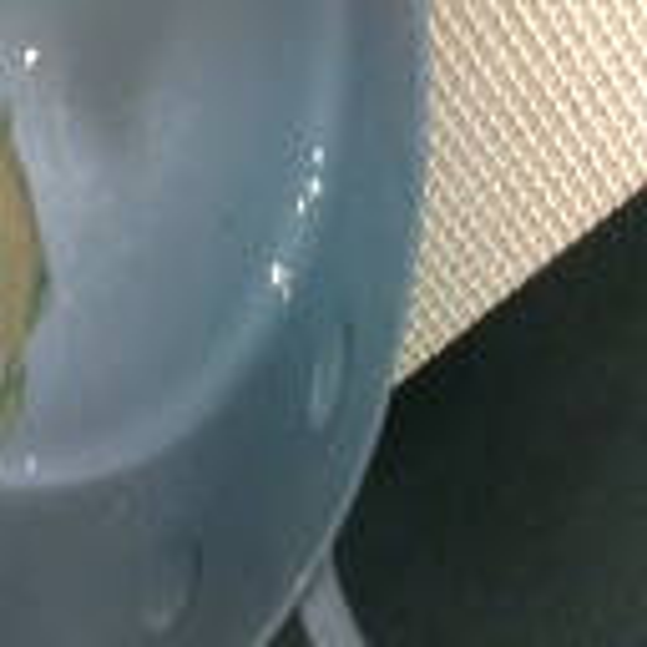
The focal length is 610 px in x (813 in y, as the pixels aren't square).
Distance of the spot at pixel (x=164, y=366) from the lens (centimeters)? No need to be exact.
~9 cm.
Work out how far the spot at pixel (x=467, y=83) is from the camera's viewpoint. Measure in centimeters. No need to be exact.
~9 cm.
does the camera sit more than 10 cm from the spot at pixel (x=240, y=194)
Nope.
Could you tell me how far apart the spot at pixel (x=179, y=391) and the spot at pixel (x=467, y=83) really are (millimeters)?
~53 mm.
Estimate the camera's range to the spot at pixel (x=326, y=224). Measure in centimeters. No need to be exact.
~8 cm.
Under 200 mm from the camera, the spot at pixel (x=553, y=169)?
Yep.
